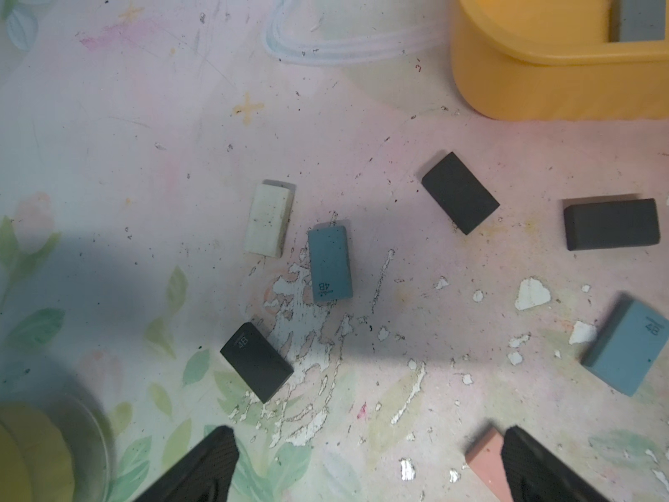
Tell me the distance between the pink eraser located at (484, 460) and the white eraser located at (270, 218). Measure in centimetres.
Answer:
18.8
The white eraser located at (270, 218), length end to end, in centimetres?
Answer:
4.7
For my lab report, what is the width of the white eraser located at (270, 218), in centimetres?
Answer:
2.7
